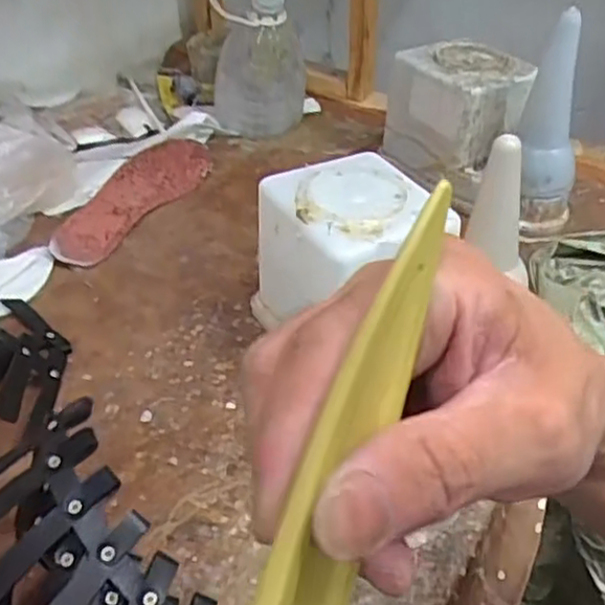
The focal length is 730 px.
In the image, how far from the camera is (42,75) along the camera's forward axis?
89.3 cm

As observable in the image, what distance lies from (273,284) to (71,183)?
0.28 m

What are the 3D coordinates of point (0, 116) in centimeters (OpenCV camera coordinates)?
(-29.9, -18.4, 72.9)

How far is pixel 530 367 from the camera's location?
17.1 cm

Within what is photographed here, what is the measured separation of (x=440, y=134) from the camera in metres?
0.67

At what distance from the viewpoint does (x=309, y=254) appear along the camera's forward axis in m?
0.46

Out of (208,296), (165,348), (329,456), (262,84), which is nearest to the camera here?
(329,456)

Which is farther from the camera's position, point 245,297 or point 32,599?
point 245,297

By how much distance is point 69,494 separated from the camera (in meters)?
0.33

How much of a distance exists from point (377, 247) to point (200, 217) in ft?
0.93

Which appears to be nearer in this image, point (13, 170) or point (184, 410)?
point (184, 410)

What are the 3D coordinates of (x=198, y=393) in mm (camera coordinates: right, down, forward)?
(-72, 63, 501)

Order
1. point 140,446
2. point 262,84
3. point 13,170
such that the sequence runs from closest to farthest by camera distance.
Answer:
point 140,446
point 13,170
point 262,84

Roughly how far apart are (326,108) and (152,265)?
0.35 m

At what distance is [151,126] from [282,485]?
74.6 centimetres

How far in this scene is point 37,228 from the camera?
651 millimetres

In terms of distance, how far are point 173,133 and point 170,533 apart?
50.0 centimetres

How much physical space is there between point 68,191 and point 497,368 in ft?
1.97

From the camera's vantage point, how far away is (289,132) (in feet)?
2.66

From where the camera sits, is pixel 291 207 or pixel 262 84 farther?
pixel 262 84

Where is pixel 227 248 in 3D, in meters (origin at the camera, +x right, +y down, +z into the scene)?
(-0.065, -0.047, 0.636)

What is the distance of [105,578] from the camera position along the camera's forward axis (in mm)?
322

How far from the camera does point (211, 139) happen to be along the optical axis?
2.603 ft
